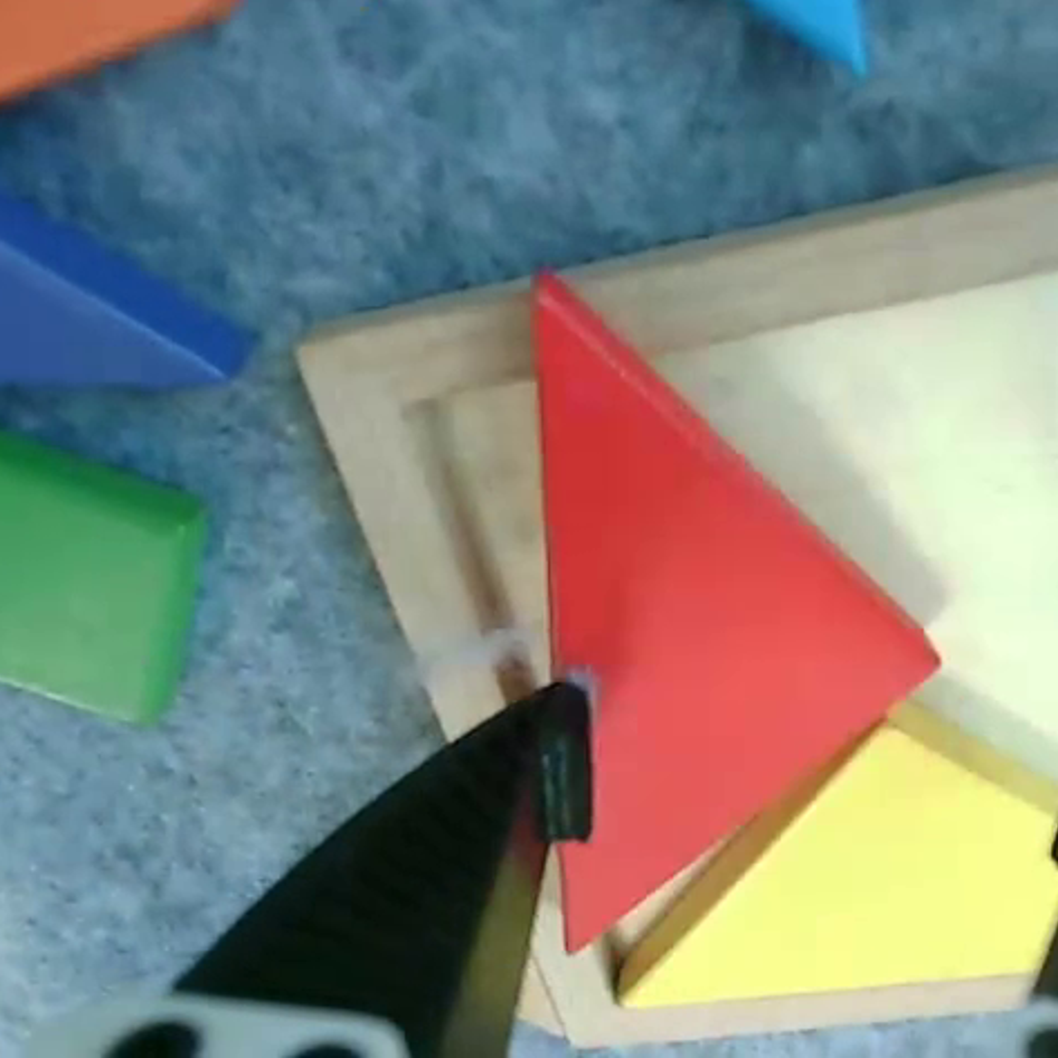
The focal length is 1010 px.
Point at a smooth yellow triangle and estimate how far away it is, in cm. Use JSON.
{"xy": [902, 868], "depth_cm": 14.0}
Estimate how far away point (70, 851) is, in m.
0.162
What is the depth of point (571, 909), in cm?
13.8
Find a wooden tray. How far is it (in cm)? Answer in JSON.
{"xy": [1052, 388], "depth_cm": 11.6}
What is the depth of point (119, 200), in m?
0.115
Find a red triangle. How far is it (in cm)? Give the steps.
Pixel: (734, 638)
Endpoints: (551, 613), (886, 597)
Size in the image = √((886 - 551)² + (613 - 597)²) = 335 px
Actual size ≈ 3.8 cm
Distance = focal length · actual size / size in the image = 1010 · 3.8 / 335 = 11.5 cm
